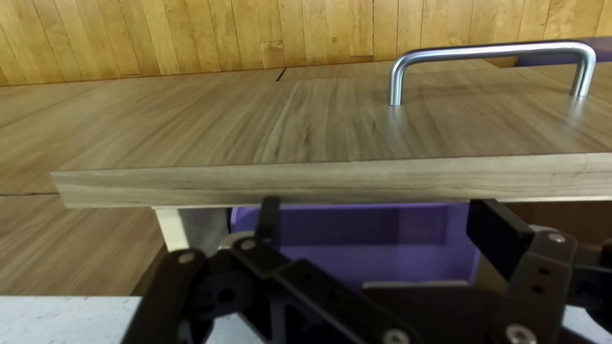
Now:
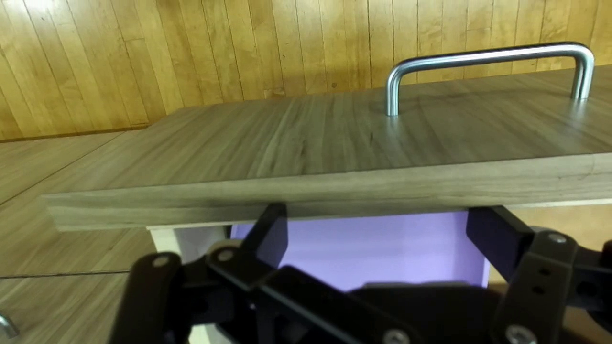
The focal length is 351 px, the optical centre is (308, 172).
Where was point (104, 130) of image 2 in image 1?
[93, 79]
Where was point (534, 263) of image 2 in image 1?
on the gripper
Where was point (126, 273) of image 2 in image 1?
hidden
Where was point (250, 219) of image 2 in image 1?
moved
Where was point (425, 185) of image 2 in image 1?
moved
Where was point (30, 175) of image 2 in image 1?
[12, 113]
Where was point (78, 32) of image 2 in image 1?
out of view
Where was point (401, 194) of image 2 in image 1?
moved
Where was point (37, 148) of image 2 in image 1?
[21, 92]
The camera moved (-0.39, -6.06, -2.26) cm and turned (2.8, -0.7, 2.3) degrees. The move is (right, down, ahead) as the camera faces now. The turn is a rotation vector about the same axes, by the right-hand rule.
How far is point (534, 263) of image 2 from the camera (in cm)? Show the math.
Match in image 1: it moves with the camera, so can't triangulate
Estimated depth ≈ 9.8 cm
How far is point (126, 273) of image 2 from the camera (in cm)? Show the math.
Match in image 1: hidden, so can't triangulate
Estimated depth ≈ 37.1 cm
